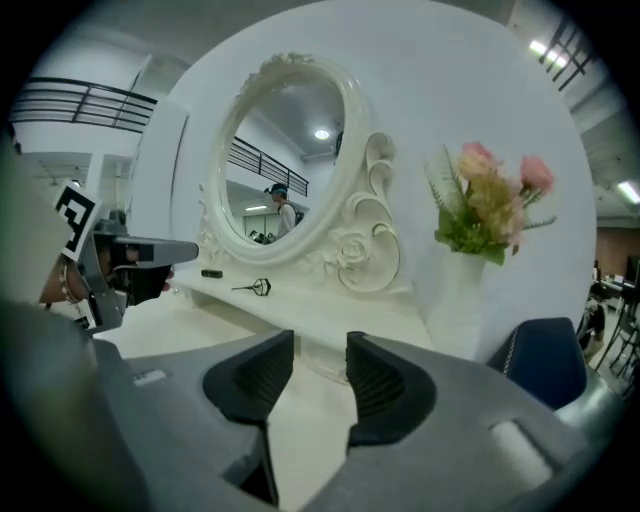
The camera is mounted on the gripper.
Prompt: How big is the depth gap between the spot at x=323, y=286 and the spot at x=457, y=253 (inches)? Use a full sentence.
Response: The spot at x=323, y=286 is farther from the camera than the spot at x=457, y=253 by 5.8 in.

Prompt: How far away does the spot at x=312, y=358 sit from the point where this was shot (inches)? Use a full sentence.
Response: The spot at x=312, y=358 has a depth from the camera of 8.2 in.

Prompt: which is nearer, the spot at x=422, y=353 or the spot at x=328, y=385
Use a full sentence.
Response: Of the spot at x=422, y=353 and the spot at x=328, y=385, nearest the camera position is the spot at x=422, y=353.

